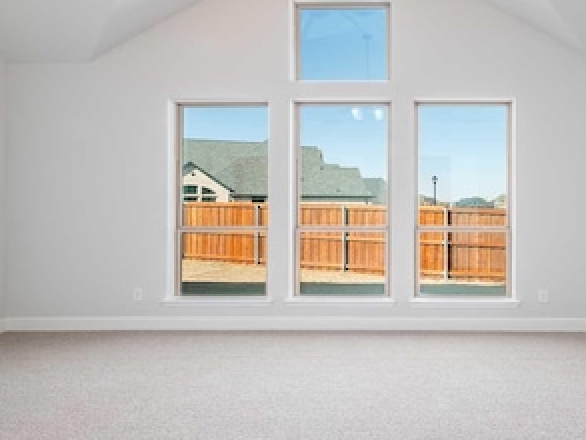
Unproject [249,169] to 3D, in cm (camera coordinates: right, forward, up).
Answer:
(-39, 593, 51)

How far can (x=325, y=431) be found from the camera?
2.90m

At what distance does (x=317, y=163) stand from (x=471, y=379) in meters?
2.83

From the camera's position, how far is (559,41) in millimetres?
4973

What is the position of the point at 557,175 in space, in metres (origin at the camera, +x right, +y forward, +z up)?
(2.43, 5.02, 0.42)

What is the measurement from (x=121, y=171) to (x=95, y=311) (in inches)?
52.2

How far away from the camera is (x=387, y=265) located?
5.61 meters

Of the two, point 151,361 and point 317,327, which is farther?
point 317,327

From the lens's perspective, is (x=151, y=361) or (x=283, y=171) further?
(x=283, y=171)

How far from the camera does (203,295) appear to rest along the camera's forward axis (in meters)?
5.95

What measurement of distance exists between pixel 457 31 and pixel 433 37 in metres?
0.23

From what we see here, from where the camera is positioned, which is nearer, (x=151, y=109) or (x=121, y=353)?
(x=121, y=353)

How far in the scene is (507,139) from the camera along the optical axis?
536 centimetres

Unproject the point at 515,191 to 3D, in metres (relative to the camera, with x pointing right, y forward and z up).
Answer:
(2.07, 5.15, 0.27)

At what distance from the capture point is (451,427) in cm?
285

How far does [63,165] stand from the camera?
592cm

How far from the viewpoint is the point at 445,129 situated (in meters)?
5.52

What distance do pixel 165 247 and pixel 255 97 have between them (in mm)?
1644

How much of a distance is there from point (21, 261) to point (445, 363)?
4.08m

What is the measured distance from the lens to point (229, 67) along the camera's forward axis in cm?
572

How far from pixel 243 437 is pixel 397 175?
3205mm
